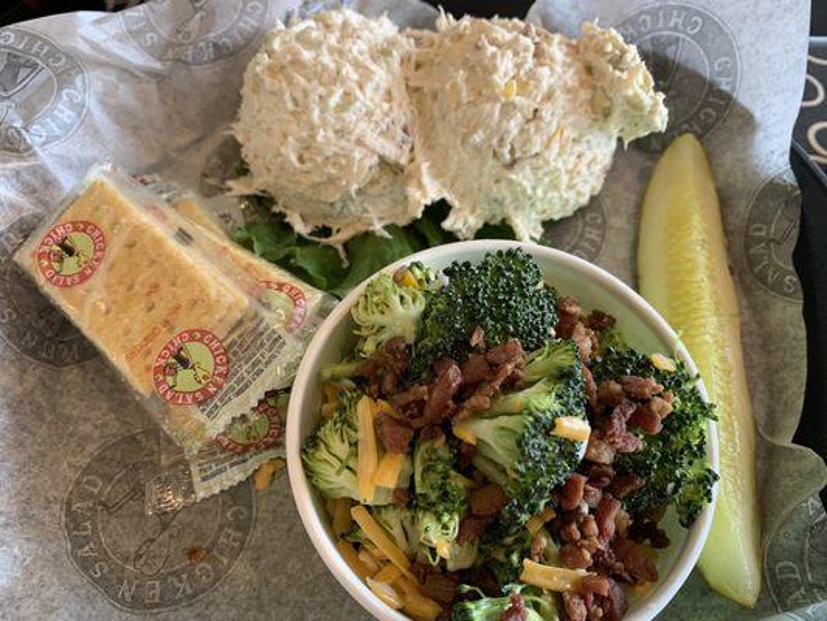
Q: quick check: the pickle spear or the yellow cheese shred @ [366, 449] closer to cam? Answer in JSON.
A: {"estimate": "yellow cheese shred"}
Q: Compared to 0.7 inches, is the cracker packet @ [160, 306] wider? Answer in JSON.
A: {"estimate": true}
Q: How long would the pickle spear be if I held it up to a ruler (inches)? Answer in JSON.
A: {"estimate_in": 5.2}
Q: Roughly how far is the cracker packet @ [160, 306] from the broccoli floret @ [669, 446] in the actual scene (inches)? Answer in JSON.
A: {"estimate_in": 5.2}
Q: The yellow cheese shred @ [366, 449] is how far from the pickle spear @ [712, 348] (inches)? Answer in JSON.
A: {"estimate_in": 4.5}
